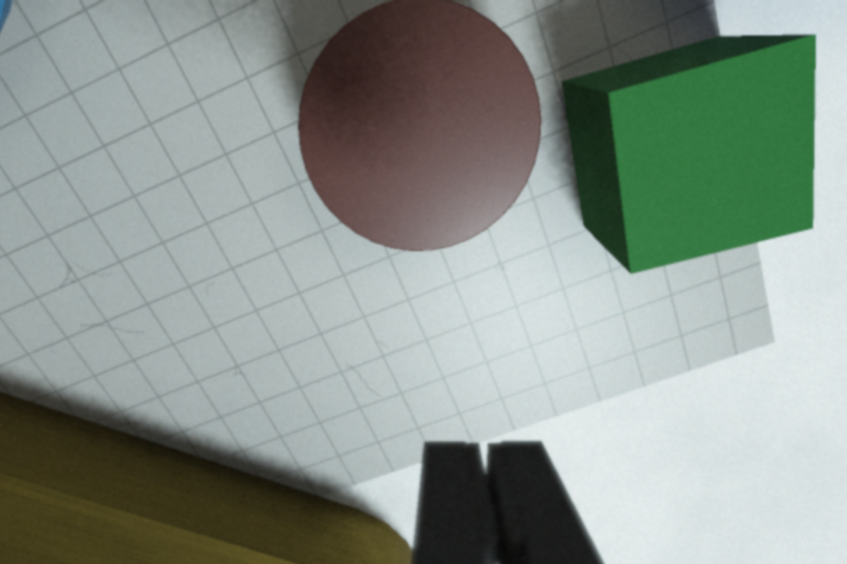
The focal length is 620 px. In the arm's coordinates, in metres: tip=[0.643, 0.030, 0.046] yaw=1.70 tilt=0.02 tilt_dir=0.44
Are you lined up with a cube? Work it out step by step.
Cube: pixel (696, 148)
Going straight down, the gripper lands at: (435, 229)
Gap right in the picture ≈ 0.056 m
Gap up in the picture ≈ 0.030 m
Picture right, in the arm's axes = (cos(yaw), sin(yaw)) = (cos(1.70), sin(1.70)) = (-0.129, 0.992)
Picture up, in the arm's axes = (-sin(yaw), cos(yaw)) = (-0.992, -0.129)
Move = gap right · picture right + gap up · picture up = 0.056 · (-0.129, 0.992) + 0.030 · (-0.992, -0.129) = (-0.037, 0.052) m
Target = tip + move = (0.643, 0.030) + (-0.037, 0.052) = (0.606, 0.082) m
Length of the move = √((-0.037)² + 0.052²) = 0.064 m
Lined up (within 0.02 m)? 0.064 ≥ 0.02, so no
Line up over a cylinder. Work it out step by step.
Cylinder: pixel (420, 124)
Going straight down, the gripper lands at: (435, 229)
Gap right in the picture ≈ -0.006 m
Gap up in the picture ≈ 0.035 m
Picture right, in the arm's axes = (cos(yaw), sin(yaw)) = (cos(1.70), sin(1.70)) = (-0.129, 0.992)
Picture up, in the arm's axes = (-sin(yaw), cos(yaw)) = (-0.992, -0.129)
Move = gap right · picture right + gap up · picture up = -0.006 · (-0.129, 0.992) + 0.035 · (-0.992, -0.129) = (-0.034, -0.010) m
Target = tip + move = (0.643, 0.030) + (-0.034, -0.010) = (0.609, 0.020) m
Length of the move = √((-0.034)² + (-0.010)²) = 0.035 m
Already lined up (within 0.02 m)? 0.035 ≥ 0.02, so no
